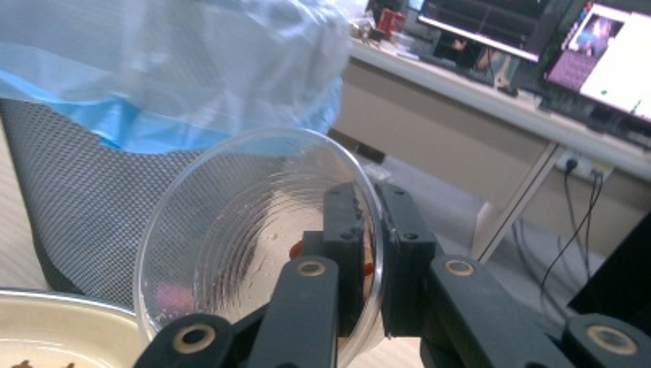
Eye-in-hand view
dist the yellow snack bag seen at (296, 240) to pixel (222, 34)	Not in frame.
closer one (pixel (511, 97), pixel (306, 65))	Pixel (306, 65).
viewer distance to the blue-white bag seen at (149, 58)	15.8 cm.
pixel (417, 157) observed depth	154.5 cm.
